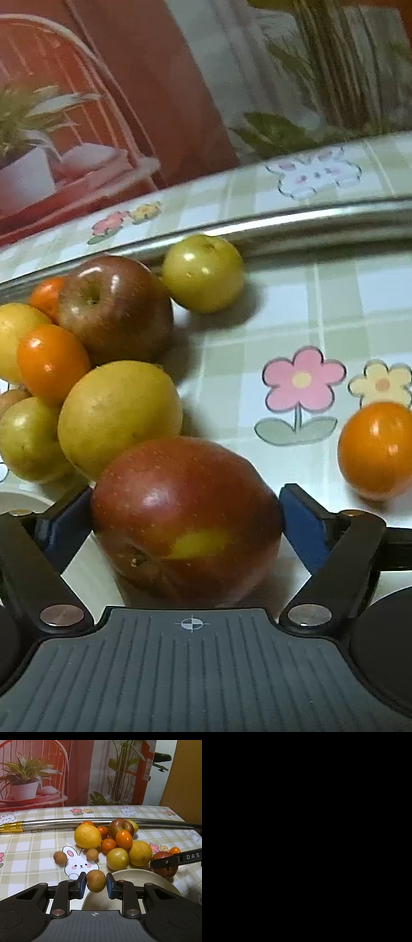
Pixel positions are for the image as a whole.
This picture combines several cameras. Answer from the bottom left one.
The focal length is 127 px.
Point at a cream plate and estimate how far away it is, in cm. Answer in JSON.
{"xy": [133, 876], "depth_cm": 23.0}
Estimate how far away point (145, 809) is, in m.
0.521
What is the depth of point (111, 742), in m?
0.470
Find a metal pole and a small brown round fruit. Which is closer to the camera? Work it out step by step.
Metal pole: at (98, 821), depth ≈ 35.0 cm
Small brown round fruit: at (96, 882), depth ≈ 14.0 cm
Depths: 14.0 < 35.0
Closer: small brown round fruit
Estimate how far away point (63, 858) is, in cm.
24.8
